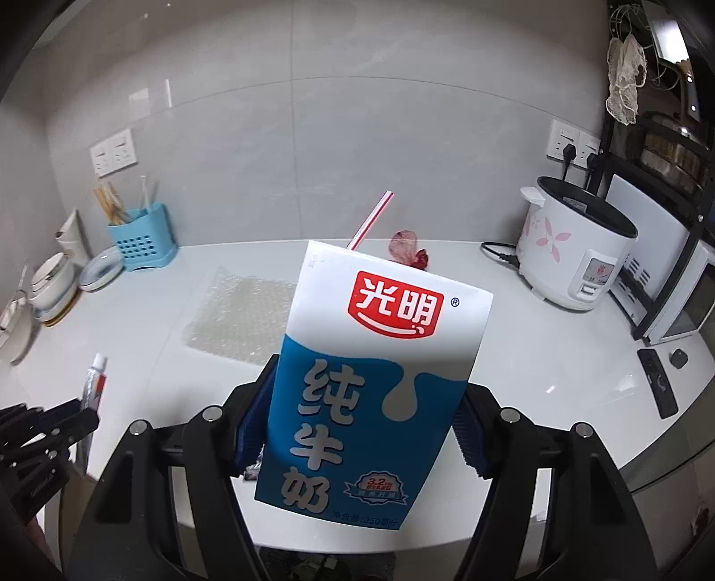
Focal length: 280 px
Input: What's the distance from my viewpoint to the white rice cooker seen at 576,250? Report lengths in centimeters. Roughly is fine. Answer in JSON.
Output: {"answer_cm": 35}
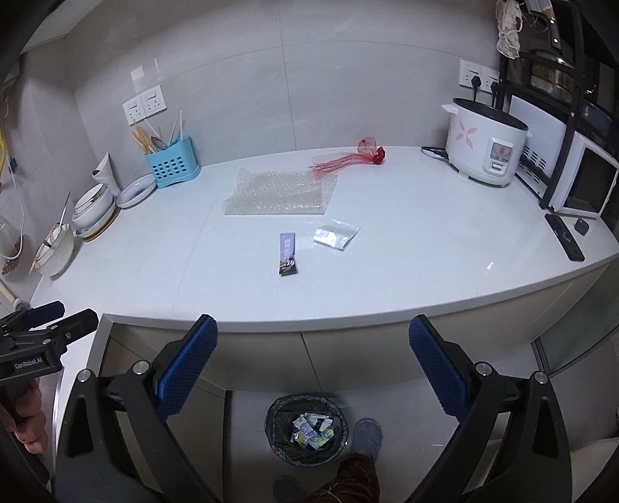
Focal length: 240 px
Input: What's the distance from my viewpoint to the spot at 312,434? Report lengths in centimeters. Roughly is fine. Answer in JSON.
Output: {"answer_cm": 76}
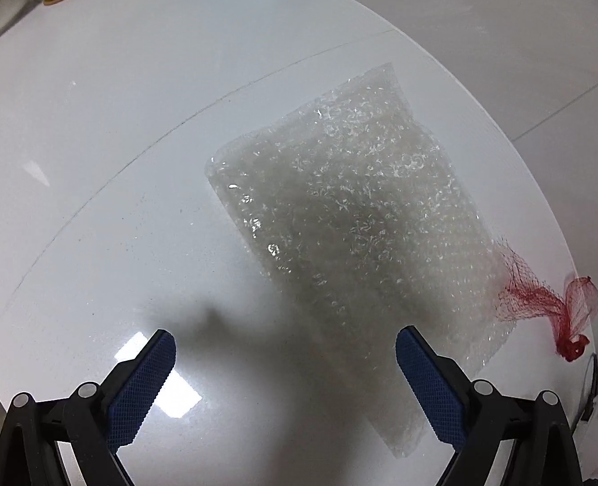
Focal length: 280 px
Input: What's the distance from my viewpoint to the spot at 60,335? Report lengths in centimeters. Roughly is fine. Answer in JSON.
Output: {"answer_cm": 12}
